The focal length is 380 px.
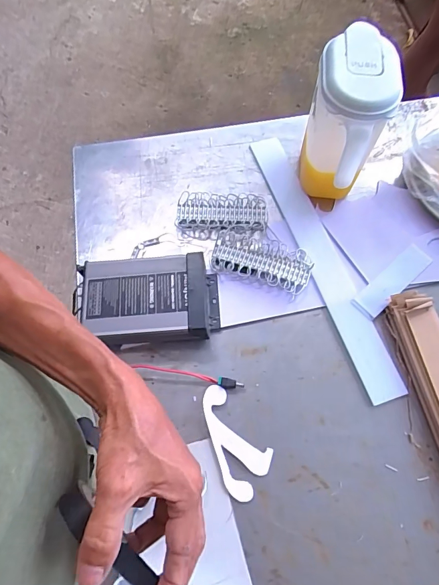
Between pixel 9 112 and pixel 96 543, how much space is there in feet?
6.52

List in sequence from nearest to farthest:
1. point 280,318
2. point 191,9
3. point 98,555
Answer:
1. point 98,555
2. point 280,318
3. point 191,9

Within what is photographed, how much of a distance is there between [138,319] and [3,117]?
65.45 inches

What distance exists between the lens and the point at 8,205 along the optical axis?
150.1 centimetres

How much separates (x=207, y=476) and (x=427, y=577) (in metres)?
0.26

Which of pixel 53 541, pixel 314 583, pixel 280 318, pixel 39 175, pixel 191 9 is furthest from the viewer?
pixel 191 9

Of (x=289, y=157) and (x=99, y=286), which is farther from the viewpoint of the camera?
(x=289, y=157)

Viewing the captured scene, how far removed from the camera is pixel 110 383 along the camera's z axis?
11.57 inches

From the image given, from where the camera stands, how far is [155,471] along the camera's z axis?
0.27 m

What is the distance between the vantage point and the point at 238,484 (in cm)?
45.9

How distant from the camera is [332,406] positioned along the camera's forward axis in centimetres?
49.3

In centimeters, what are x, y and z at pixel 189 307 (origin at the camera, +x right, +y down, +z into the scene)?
(-3.8, 1.9, 49.4)

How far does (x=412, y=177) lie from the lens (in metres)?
0.59

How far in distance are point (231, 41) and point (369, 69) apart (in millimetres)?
1745

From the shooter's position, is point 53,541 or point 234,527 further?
point 234,527

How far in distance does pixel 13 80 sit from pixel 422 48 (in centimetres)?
169.9

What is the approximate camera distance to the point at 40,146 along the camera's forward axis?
1648 mm

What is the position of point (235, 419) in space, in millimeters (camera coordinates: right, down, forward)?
(20, 161, 489)

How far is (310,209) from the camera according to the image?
1.980 ft

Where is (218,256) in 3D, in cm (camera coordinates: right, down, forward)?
(-0.1, -5.3, 56.9)

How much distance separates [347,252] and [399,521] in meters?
0.35

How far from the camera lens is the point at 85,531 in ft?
0.82

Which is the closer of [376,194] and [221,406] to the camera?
[221,406]
